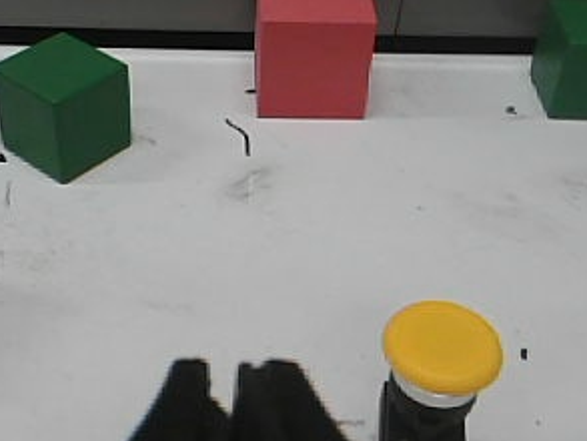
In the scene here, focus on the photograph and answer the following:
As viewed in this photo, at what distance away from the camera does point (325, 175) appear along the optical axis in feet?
1.640

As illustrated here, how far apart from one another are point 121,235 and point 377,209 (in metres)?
0.125

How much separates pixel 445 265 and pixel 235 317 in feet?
0.337

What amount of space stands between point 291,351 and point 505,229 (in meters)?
0.134

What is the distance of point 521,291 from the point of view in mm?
445

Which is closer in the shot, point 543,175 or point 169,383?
point 169,383

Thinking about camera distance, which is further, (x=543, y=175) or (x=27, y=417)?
(x=543, y=175)

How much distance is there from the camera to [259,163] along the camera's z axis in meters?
0.503

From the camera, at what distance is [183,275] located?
0.437m

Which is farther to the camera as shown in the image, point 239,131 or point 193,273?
point 239,131

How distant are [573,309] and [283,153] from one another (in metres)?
0.165

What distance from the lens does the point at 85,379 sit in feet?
1.269

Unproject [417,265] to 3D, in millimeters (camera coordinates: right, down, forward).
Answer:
(57, 21, 453)

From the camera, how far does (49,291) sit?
16.66 inches

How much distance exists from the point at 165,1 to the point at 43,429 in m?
0.290

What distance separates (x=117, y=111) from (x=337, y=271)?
138 millimetres

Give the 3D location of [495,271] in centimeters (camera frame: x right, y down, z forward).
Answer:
(9.2, 2.3, 45.4)

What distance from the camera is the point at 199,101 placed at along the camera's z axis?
543 millimetres

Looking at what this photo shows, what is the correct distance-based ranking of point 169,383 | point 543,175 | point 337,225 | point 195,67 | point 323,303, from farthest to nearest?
point 195,67 → point 543,175 → point 337,225 → point 323,303 → point 169,383

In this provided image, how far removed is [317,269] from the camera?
1.462 ft

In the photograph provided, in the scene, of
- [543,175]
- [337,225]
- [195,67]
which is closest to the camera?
[337,225]

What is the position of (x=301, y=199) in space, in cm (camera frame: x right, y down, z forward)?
(0.4, -1.0, 48.3)

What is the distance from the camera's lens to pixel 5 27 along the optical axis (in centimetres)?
57.5
